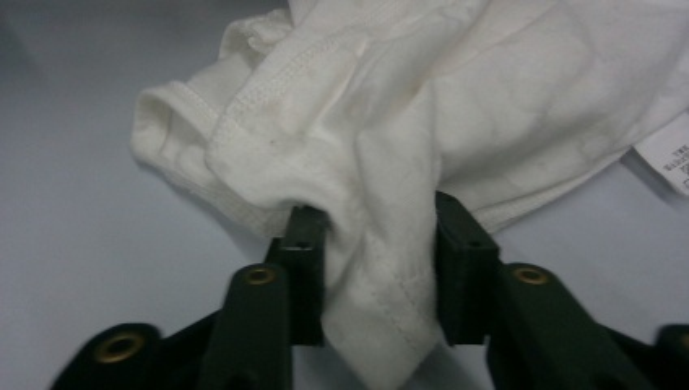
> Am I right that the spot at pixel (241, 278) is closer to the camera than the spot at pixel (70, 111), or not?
Yes.
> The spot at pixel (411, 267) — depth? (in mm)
79mm.
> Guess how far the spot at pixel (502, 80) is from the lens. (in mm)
97mm.
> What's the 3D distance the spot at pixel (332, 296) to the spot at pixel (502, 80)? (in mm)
74mm.
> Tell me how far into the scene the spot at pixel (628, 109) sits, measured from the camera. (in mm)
113mm.
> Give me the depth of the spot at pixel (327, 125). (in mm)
92mm.
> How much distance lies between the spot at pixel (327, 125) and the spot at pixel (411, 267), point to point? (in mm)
42mm.
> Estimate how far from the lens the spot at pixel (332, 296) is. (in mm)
82mm.
